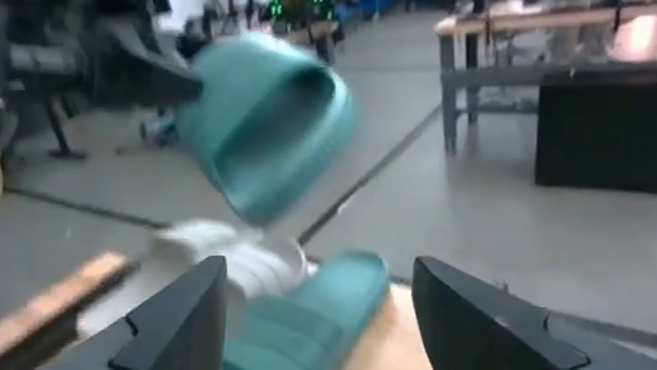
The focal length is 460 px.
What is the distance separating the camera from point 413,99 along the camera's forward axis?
437.2cm

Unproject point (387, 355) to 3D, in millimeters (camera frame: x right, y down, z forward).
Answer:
(53, 154, 423)

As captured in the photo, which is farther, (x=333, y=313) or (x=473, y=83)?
(x=473, y=83)

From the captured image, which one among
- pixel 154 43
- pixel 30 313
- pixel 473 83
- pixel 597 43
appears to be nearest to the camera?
pixel 154 43

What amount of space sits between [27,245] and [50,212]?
19.00 inches

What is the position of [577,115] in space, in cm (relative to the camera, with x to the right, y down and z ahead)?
(121.3, -34.1, 238.9)

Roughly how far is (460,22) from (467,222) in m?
1.26

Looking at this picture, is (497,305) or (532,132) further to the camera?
(532,132)

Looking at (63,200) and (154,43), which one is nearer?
(154,43)

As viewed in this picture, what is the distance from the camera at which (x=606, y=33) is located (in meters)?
2.63

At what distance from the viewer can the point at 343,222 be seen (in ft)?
8.70

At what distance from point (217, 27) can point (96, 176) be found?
163.6 centimetres

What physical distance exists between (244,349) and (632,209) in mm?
2472

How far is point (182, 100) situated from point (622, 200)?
260.9 centimetres

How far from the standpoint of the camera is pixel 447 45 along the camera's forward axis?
3.03 meters

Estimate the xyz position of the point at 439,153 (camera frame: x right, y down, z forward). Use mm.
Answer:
(741, -212, 3242)

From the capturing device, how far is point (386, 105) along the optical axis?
4.34 metres

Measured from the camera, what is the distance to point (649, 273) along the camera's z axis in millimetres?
1937

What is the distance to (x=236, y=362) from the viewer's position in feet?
1.23

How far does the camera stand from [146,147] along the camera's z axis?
14.198 feet

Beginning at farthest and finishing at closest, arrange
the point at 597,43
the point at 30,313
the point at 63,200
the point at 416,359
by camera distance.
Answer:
the point at 63,200, the point at 597,43, the point at 30,313, the point at 416,359

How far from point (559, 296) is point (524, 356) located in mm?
2062

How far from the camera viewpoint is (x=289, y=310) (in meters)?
0.40
